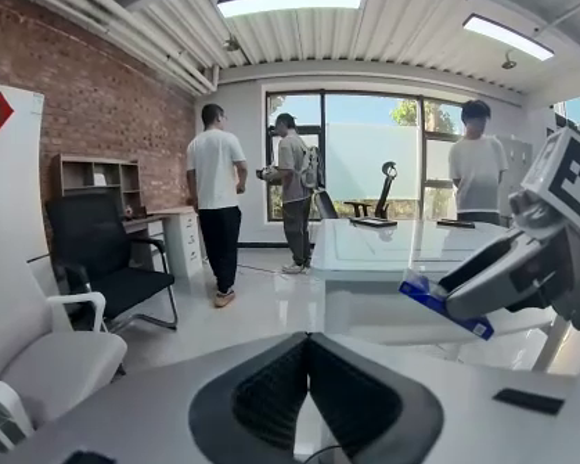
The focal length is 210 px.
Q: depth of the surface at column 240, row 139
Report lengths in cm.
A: 311.1 cm
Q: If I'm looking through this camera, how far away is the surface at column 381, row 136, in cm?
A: 312.5 cm
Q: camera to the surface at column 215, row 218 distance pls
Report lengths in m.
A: 1.634 m
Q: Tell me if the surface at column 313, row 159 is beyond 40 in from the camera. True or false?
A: true
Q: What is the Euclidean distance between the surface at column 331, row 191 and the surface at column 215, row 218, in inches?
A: 88.1 in
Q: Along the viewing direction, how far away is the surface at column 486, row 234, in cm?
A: 56.2 cm
